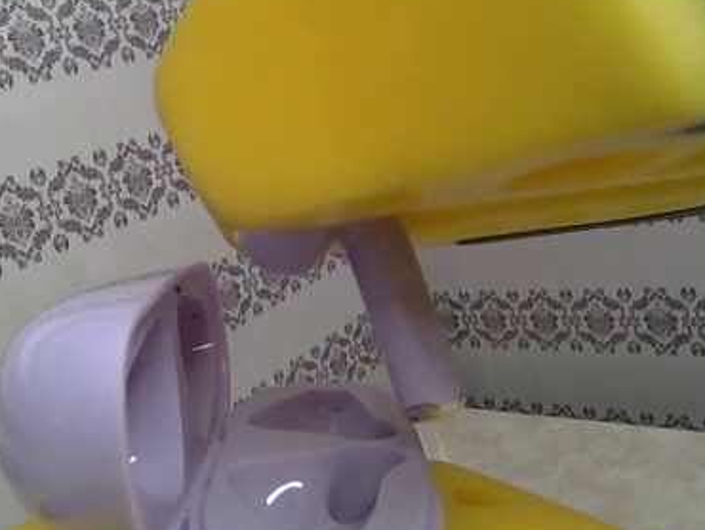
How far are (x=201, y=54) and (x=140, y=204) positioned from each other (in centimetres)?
62.5

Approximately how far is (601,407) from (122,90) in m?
0.573

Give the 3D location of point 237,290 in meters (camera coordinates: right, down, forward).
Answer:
(-0.114, 0.025, 0.736)

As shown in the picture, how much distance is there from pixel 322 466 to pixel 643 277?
715mm

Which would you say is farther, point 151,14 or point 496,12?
point 151,14

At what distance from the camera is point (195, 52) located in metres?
0.055

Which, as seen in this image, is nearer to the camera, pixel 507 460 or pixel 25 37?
pixel 25 37

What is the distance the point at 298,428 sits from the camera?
7.9 centimetres

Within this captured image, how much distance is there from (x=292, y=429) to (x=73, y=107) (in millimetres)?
591

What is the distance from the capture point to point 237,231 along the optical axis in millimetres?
60

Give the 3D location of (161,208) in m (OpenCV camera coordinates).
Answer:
(-0.173, -0.051, 0.669)

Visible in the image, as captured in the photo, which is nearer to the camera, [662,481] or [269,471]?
[269,471]

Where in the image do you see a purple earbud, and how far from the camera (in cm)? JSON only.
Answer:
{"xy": [402, 325], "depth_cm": 7.2}

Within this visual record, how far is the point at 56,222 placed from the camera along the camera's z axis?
1.938 ft

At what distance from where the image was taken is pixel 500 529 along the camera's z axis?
72mm

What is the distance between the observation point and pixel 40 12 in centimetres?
58.5

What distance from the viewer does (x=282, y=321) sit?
0.781 meters

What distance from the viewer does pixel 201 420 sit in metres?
0.077
